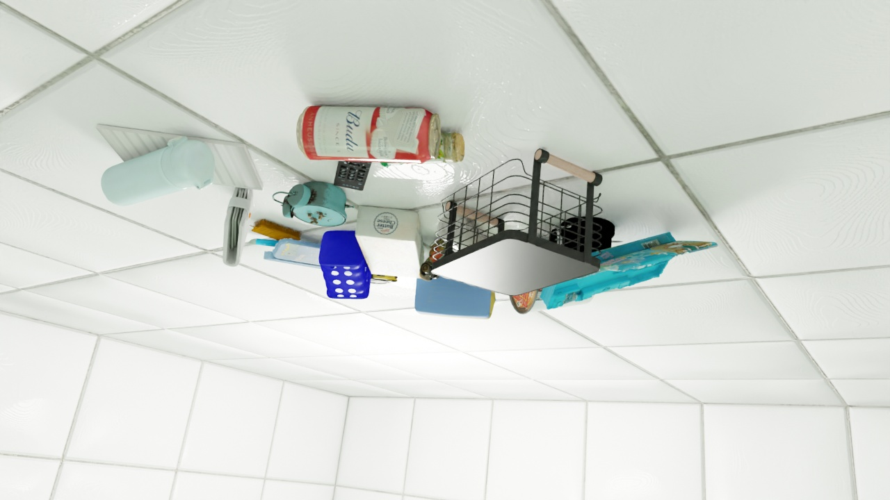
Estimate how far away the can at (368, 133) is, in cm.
78.2
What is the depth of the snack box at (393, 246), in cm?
115.6
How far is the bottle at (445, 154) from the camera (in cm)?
82.8
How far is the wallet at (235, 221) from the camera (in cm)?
108.0
